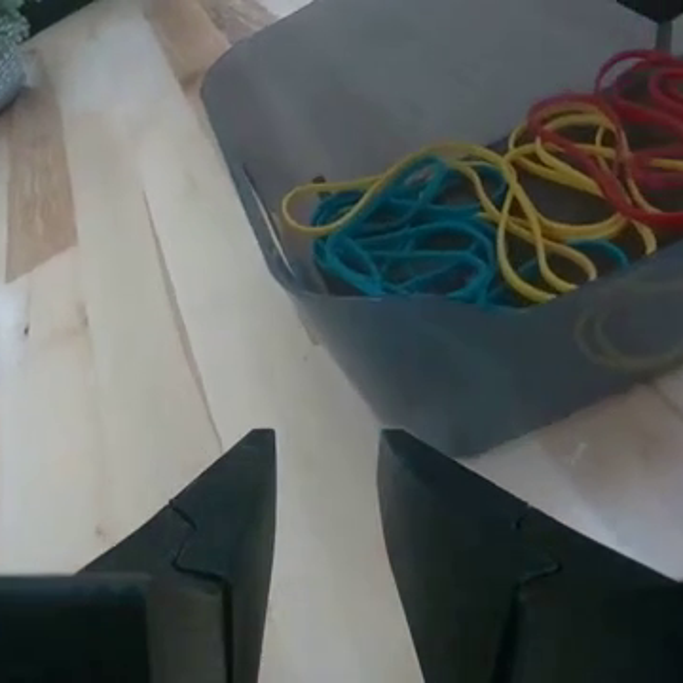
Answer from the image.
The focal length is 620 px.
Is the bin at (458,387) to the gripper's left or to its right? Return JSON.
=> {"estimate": "right"}
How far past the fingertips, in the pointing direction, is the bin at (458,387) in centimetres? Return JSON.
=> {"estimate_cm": 3.8}
